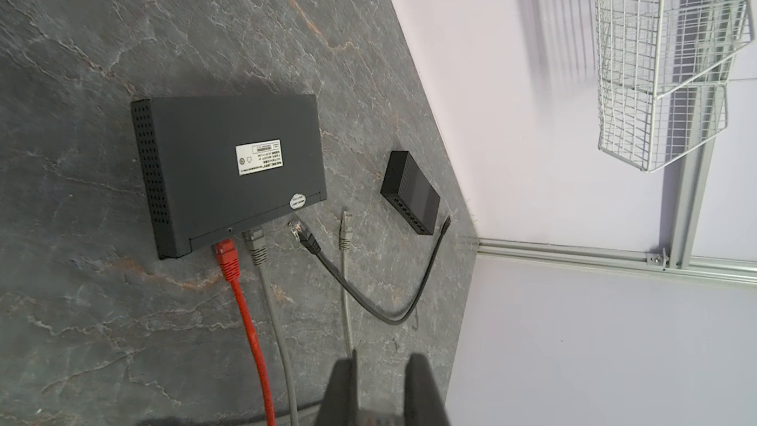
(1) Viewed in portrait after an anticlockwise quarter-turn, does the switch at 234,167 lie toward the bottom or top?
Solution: bottom
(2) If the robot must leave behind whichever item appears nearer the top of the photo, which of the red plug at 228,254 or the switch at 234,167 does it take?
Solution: the red plug
